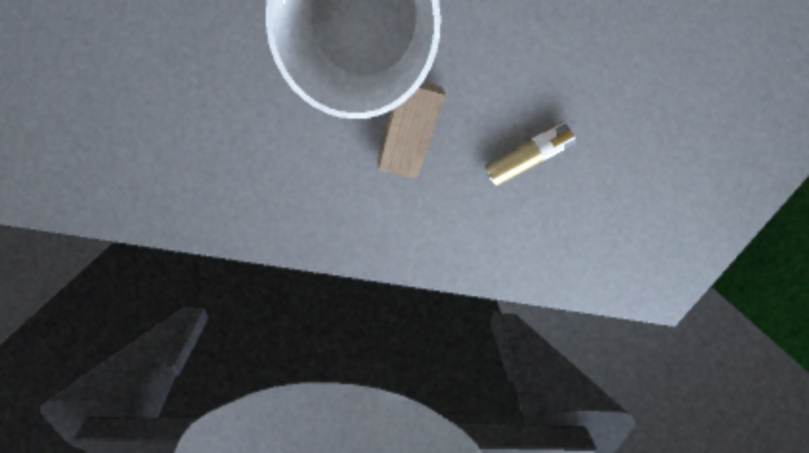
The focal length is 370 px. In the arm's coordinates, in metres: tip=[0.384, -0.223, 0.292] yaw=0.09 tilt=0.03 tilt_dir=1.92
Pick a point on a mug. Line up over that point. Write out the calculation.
Mug: pixel (349, 18)
Going straight down, the gripper lands at: (368, 131)
Error right in the picture ~ -0.014 m
Error up in the picture ~ 0.086 m
Picture right, in the arm's axes = (cos(yaw), sin(yaw)) = (cos(0.09), sin(0.09)) = (0.996, 0.090)
Picture up, in the arm's axes = (-sin(yaw), cos(yaw)) = (-0.090, 0.996)
Move = error right * picture right + error up * picture up = -0.014 * (0.996, 0.090) + 0.086 * (-0.090, 0.996) = (-0.022, 0.084) m
New position = tip + move = (0.384, -0.223) + (-0.022, 0.084) = (0.362, -0.139) m
Distance to move = sqrt((-0.022)**2 + 0.084**2) = 0.087 m
Lined up before the move (within 0.02 m)? 0.087 >= 0.02, so no
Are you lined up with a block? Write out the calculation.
Block: pixel (410, 130)
Going straight down, the gripper lands at: (368, 131)
Error right in the picture ~ 0.033 m
Error up in the picture ~ 0.010 m
Picture right, in the arm's axes = (cos(yaw), sin(yaw)) = (cos(0.09), sin(0.09)) = (0.996, 0.090)
Picture up, in the arm's axes = (-sin(yaw), cos(yaw)) = (-0.090, 0.996)
Move = error right * picture right + error up * picture up = 0.033 * (0.996, 0.090) + 0.010 * (-0.090, 0.996) = (0.032, 0.013) m
New position = tip + move = (0.384, -0.223) + (0.032, 0.013) = (0.416, -0.210) m
Distance to move = sqrt(0.032**2 + 0.013**2) = 0.035 m
Lined up (within 0.02 m)? 0.035 >= 0.02, so no
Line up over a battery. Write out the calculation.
Battery: pixel (530, 153)
Going straight down, the gripper lands at: (368, 131)
Error right in the picture ~ 0.134 m
Error up in the picture ~ -0.010 m
Picture right, in the arm's axes = (cos(yaw), sin(yaw)) = (cos(0.09), sin(0.09)) = (0.996, 0.090)
Picture up, in the arm's axes = (-sin(yaw), cos(yaw)) = (-0.090, 0.996)
Move = error right * picture right + error up * picture up = 0.134 * (0.996, 0.090) + (-0.010) * (-0.090, 0.996) = (0.134, 0.002) m
New position = tip + move = (0.384, -0.223) + (0.134, 0.002) = (0.518, -0.221) m
Distance to move = sqrt(0.134**2 + 0.002**2) = 0.134 m
Lined up before the move (within 0.02 m)? 0.134 >= 0.02, so no
